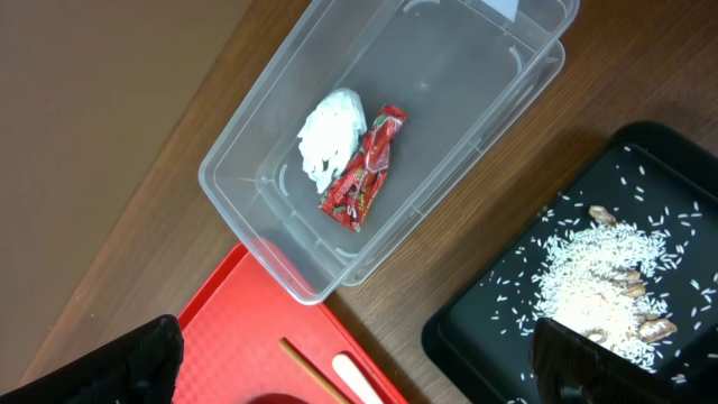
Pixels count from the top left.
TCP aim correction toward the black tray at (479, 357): Right 120 mm, down 215 mm
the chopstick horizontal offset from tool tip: Left 39 mm
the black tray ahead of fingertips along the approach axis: 188 mm
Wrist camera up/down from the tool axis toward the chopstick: Down
